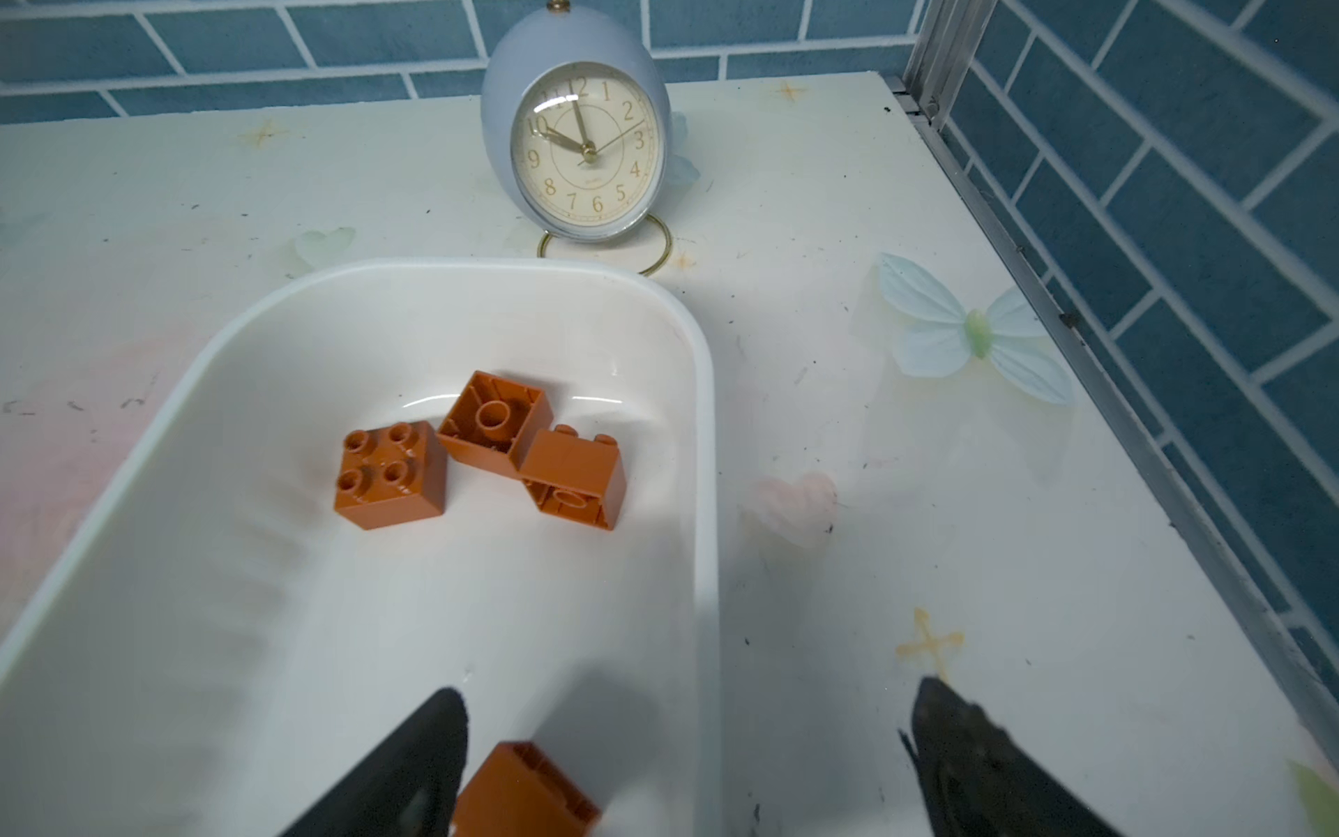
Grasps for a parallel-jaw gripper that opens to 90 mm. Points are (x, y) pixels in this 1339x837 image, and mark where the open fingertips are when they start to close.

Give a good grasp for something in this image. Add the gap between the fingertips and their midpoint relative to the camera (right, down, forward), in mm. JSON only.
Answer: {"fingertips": [[537, 536], [625, 448]], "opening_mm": 47, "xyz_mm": [-38, 21, 188]}

